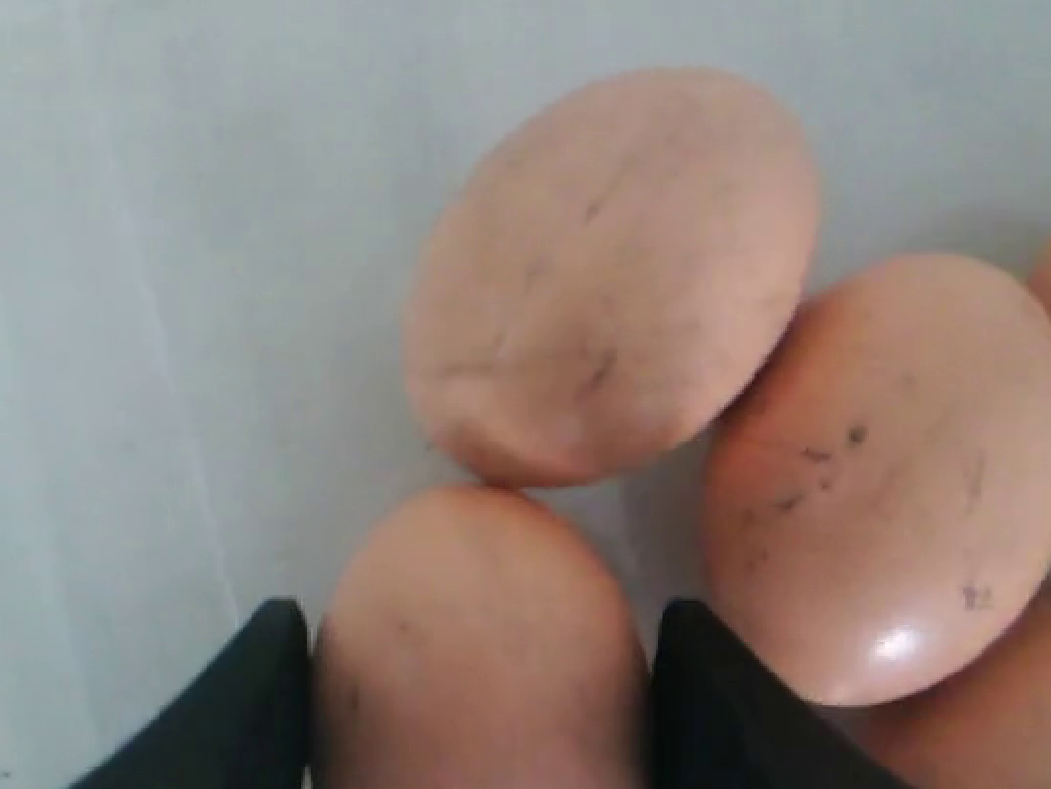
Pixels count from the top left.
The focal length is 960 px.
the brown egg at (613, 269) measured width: 3.8cm.
